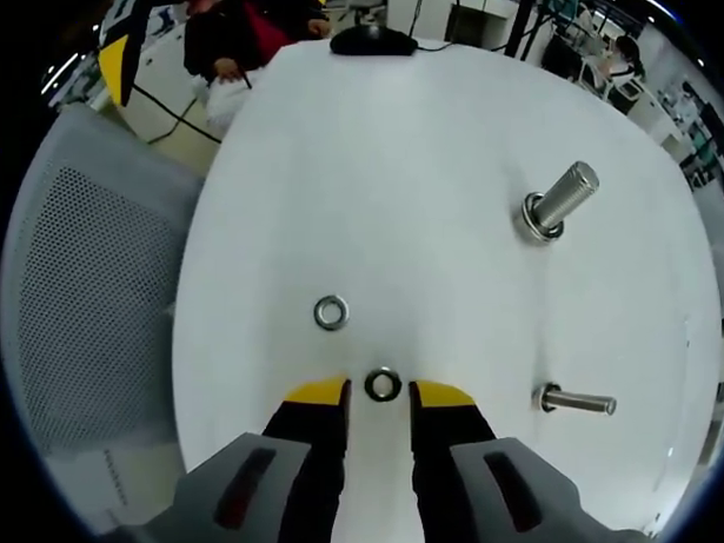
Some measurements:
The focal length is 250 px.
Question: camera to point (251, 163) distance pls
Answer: ~17.3 centimetres

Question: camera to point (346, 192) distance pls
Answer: ~15.8 centimetres

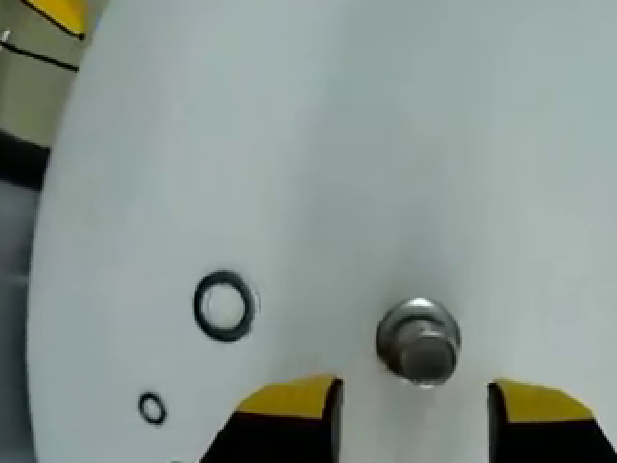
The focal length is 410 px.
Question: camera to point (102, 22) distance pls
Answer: ~26.3 centimetres

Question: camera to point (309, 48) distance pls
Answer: ~21.5 centimetres

